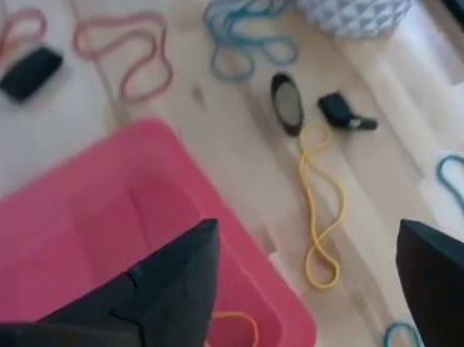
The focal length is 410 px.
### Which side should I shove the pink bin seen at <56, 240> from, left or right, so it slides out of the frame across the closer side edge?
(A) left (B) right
(B)

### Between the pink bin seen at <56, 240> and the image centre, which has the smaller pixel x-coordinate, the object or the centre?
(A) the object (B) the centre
(A)

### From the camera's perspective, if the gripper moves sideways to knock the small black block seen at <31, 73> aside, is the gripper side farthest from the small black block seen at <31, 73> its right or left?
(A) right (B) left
(A)

